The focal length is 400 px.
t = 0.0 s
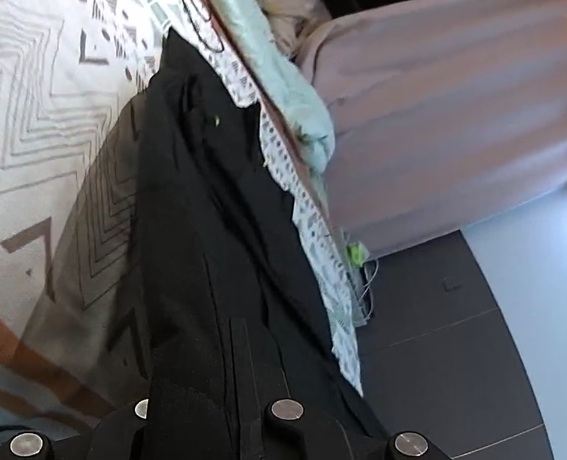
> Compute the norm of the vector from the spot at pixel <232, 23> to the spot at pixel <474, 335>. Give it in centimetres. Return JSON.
{"answer_cm": 179.6}
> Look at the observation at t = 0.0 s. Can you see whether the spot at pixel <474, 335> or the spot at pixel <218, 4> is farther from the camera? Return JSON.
{"answer": "spot at pixel <474, 335>"}
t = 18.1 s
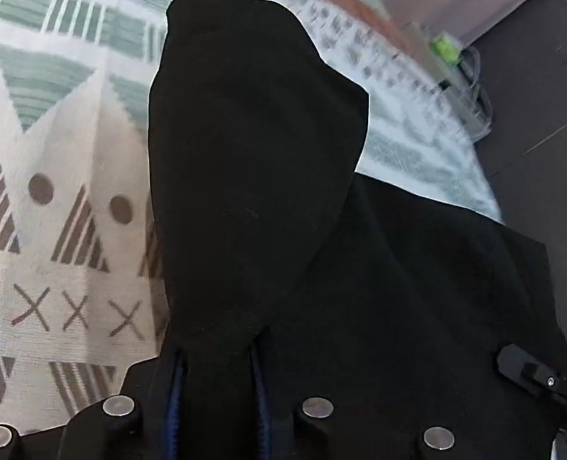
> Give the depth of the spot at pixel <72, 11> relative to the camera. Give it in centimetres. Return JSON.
{"answer_cm": 23.1}
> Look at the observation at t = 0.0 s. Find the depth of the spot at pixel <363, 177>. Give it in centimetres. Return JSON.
{"answer_cm": 205.4}
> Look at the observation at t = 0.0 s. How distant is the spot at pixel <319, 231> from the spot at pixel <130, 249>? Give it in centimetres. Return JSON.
{"answer_cm": 93.3}
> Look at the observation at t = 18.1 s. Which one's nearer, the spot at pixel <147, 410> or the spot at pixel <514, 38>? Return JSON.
{"answer": "spot at pixel <147, 410>"}
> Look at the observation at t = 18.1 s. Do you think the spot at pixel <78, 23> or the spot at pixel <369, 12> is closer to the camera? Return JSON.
{"answer": "spot at pixel <78, 23>"}
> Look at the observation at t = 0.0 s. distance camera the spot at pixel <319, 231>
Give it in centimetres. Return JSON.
{"answer_cm": 117.1}
